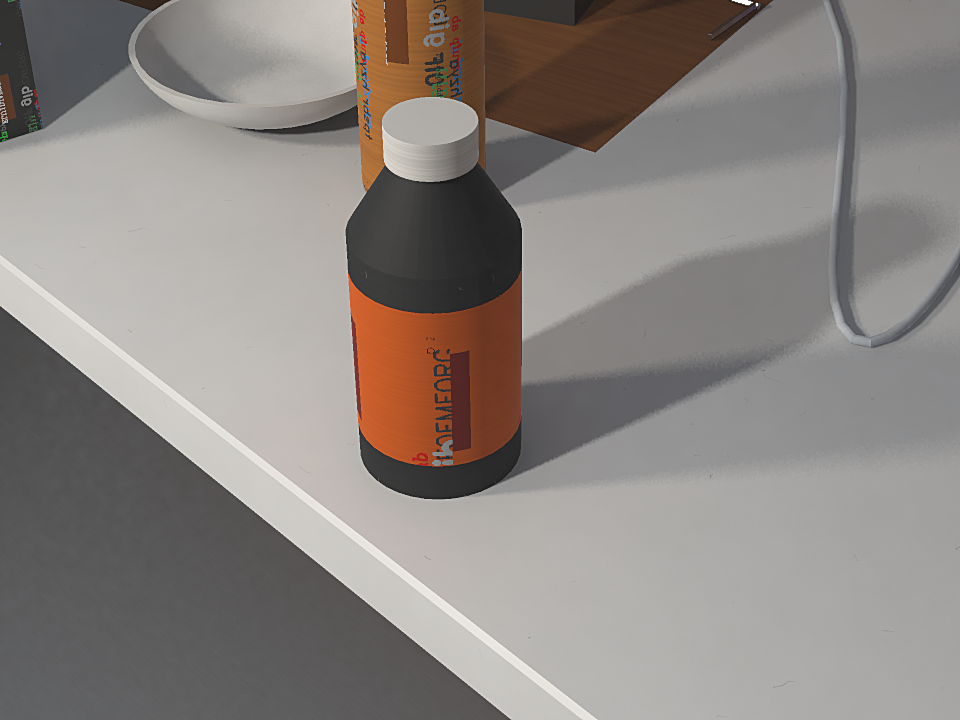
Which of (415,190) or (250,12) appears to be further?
(250,12)

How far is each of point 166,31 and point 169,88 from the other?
7.2 centimetres

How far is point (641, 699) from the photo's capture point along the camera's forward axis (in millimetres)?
545

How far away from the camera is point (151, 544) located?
1.685 meters

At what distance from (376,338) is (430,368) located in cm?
2.0

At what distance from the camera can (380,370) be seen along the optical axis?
592 mm

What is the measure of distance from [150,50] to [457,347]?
327mm

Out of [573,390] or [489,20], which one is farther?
[489,20]

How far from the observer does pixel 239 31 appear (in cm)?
87.3

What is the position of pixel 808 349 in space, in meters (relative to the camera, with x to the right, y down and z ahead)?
(0.124, -0.004, 0.683)

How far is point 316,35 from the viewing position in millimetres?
872

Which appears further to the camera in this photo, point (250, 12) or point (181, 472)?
point (181, 472)

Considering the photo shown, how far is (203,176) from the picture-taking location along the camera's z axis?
2.584 ft

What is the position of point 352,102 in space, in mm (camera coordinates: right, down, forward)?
(-56, -114, 798)

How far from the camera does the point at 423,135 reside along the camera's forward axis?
1.816 feet

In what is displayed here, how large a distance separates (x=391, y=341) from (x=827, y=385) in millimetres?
179

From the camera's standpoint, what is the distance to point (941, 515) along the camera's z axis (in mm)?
609

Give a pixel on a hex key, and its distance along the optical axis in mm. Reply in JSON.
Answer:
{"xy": [735, 18], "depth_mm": 893}
